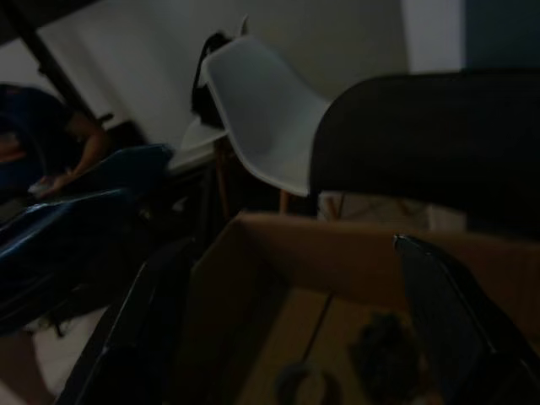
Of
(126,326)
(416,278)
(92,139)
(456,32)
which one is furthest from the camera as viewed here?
(92,139)

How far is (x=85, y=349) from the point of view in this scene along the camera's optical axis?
6.5 centimetres

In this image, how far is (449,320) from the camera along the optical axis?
77mm

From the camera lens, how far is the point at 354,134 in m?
0.48

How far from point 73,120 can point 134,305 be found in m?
1.23

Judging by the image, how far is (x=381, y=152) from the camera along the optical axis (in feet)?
1.51

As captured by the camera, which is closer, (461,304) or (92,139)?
(461,304)

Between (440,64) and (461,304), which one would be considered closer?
(461,304)

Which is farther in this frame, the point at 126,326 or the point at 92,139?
the point at 92,139

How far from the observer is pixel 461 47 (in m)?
0.38

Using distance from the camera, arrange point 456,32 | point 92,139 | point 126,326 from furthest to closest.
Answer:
1. point 92,139
2. point 456,32
3. point 126,326

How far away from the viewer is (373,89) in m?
0.45

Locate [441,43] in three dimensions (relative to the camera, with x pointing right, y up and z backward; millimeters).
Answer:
(208, 188, -413)

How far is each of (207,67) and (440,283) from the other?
894 millimetres

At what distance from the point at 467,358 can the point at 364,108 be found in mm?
433

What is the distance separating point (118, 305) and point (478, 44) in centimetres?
44.3

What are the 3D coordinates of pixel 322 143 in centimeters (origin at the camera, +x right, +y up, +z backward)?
(7.9, 8.4, -51.8)

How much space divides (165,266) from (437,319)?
0.218ft

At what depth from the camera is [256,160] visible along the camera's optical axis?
2.905 feet

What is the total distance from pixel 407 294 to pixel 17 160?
1231mm

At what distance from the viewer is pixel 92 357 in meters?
0.06

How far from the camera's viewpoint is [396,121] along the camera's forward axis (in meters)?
0.44

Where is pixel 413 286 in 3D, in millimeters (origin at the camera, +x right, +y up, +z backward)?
(41, -25, -96)
